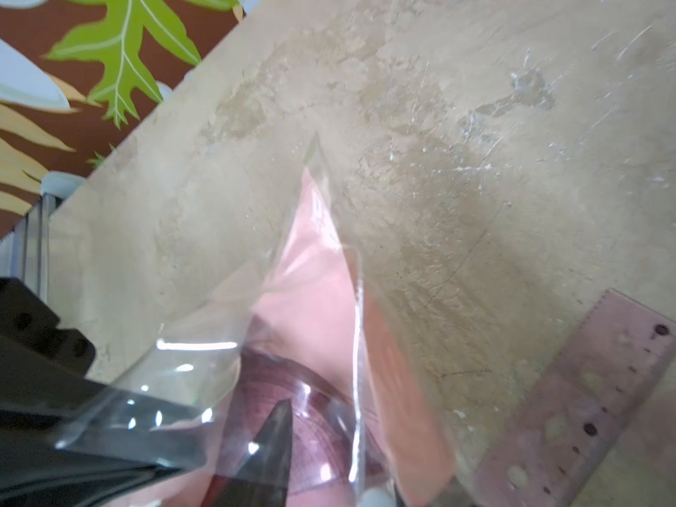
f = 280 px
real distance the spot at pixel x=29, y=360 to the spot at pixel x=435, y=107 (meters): 0.235
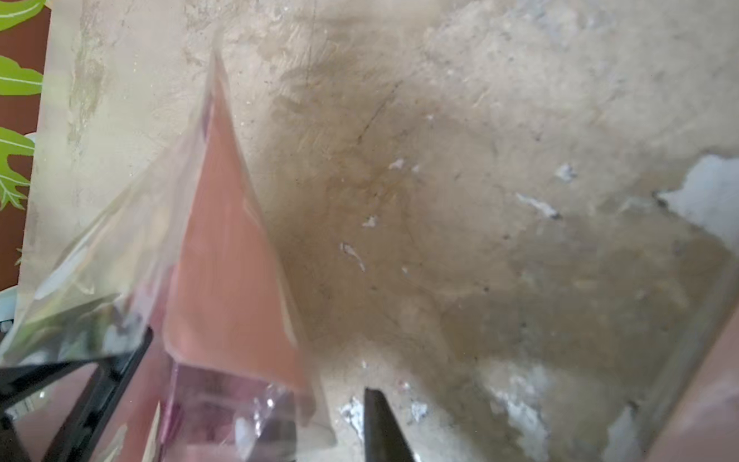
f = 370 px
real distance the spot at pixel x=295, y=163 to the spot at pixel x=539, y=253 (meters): 0.090
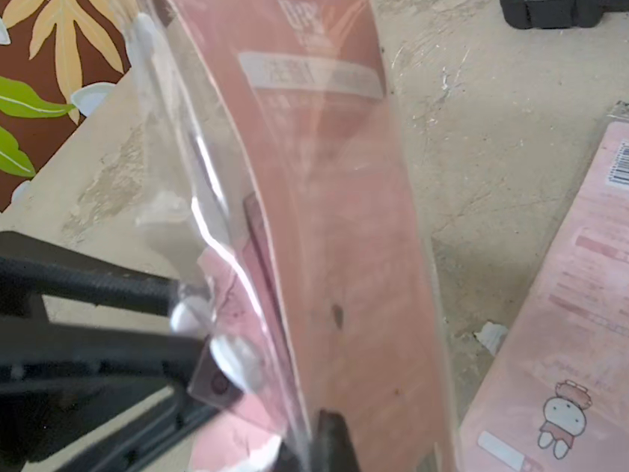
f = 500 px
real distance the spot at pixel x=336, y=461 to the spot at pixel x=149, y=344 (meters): 0.058
